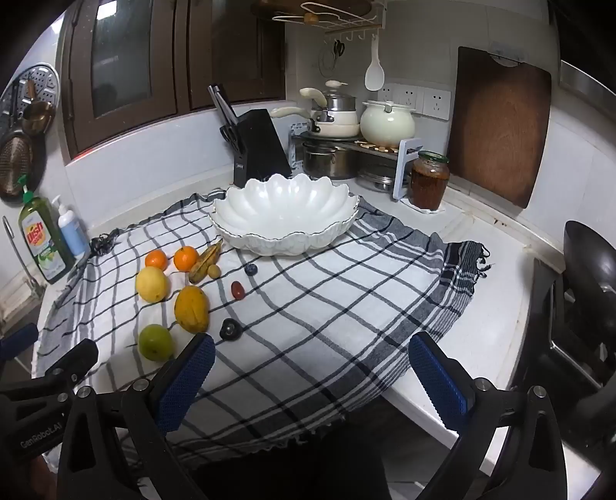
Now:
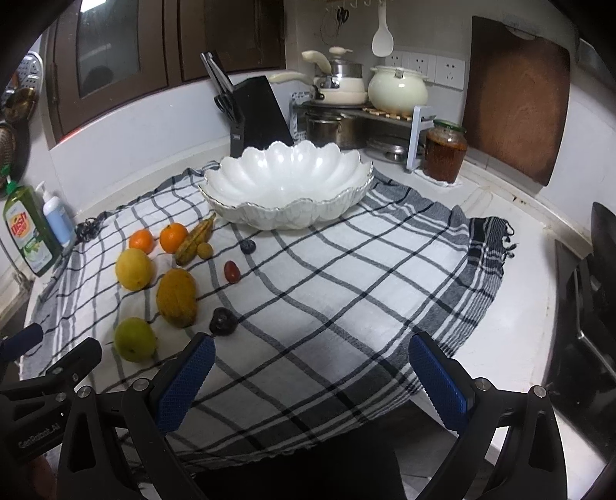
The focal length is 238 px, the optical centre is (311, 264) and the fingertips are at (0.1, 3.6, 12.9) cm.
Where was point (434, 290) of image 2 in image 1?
[406, 307]
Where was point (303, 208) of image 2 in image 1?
[297, 239]
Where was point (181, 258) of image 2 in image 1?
[194, 277]
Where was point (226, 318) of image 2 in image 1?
[233, 327]
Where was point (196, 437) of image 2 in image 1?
[204, 425]
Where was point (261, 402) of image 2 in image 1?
[260, 396]
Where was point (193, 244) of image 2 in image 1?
[204, 265]
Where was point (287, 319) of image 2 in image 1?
[282, 329]
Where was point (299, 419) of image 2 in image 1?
[291, 411]
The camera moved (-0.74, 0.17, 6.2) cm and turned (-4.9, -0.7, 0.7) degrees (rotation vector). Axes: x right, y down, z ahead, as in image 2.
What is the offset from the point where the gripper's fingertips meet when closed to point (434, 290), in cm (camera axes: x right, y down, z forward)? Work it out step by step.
Same point in image 1: (406, 307)
Lens distortion: too large to triangulate
Estimated depth ≈ 25.7 cm
Right of the camera ≈ 14.8 cm
Down from the camera ≈ 3.1 cm
Offset = (right, down, depth) - fingertips = (14.8, 3.1, 25.7) - (0.1, 3.6, 12.9) = (14.7, -0.5, 12.8) cm
Would the fingertips close on that exact spot? no
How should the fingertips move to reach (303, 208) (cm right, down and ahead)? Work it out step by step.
Same point in image 1: (297, 239)
Lens distortion: too large to triangulate
Estimated depth ≈ 27.4 cm
Right of the camera ≈ -1.0 cm
Down from the camera ≈ -6.6 cm
Offset = (right, down, depth) - fingertips = (-1.0, -6.6, 27.4) - (0.1, 3.6, 12.9) = (-1.1, -10.2, 14.5) cm
Would the fingertips close on that exact spot? no
